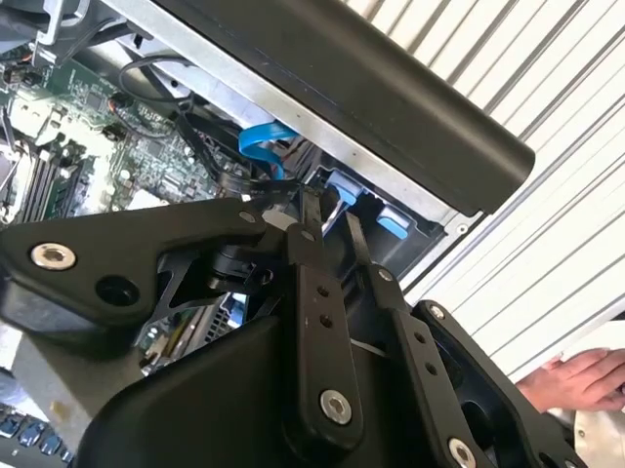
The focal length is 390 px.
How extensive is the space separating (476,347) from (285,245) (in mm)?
62

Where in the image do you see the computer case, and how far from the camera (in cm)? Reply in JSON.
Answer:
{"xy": [391, 108], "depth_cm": 15.5}

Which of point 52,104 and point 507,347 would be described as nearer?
point 52,104

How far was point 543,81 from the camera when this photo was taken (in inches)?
11.44

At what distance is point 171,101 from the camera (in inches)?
12.33

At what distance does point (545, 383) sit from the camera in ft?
2.000

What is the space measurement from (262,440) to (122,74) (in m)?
0.331

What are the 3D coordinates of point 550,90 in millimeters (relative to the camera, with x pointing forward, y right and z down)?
(293, 183, -109)

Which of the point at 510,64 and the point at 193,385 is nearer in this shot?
the point at 193,385

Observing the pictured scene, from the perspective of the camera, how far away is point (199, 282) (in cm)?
10.4

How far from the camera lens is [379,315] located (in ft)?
0.342

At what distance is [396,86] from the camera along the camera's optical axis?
152 millimetres

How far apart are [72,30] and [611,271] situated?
455mm

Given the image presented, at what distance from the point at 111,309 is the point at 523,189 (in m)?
0.350

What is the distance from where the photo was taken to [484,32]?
10.92 inches

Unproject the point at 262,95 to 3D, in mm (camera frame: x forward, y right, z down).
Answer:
(157, -20, -56)

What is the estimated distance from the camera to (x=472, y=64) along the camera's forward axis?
0.951ft

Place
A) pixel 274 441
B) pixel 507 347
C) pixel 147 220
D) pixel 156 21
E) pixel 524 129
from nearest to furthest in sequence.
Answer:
pixel 274 441
pixel 147 220
pixel 156 21
pixel 524 129
pixel 507 347
